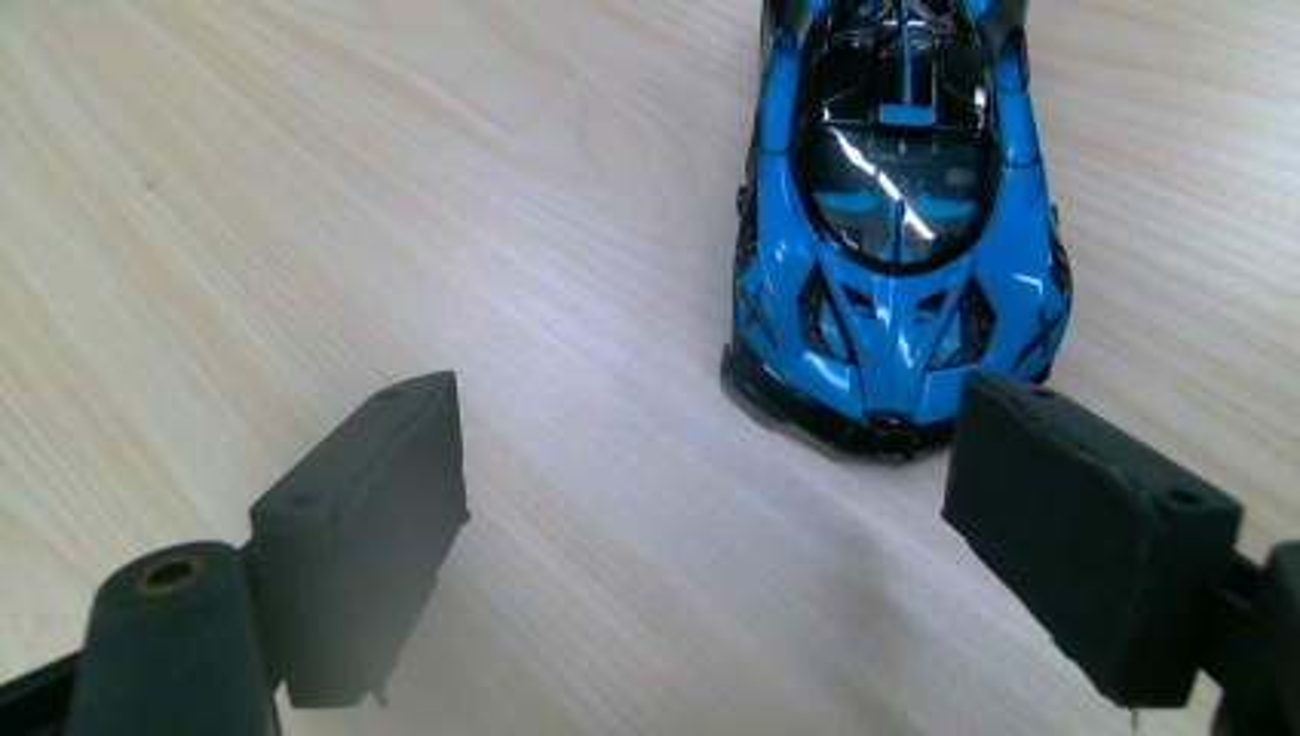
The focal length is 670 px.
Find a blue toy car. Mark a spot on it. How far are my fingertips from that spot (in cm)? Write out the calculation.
Where the fingertips would meet: at (701, 406), depth ≈ 11.2 cm
Blue toy car: at (906, 268), depth ≈ 13.6 cm
Ahead = object depth - fingertip depth = 13.6 - 11.2 = 2.4 cm
Right of the fingertips ≈ 4.4 cm
Down from the fingertips ≈ -2.7 cm
Distance = √(ahead² + right² + down²) = √(2.4² + 4.4² + (-2.7)²) = 5.7 cm
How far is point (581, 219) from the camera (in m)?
0.177
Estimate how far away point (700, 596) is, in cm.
13.2
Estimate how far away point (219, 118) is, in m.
0.208
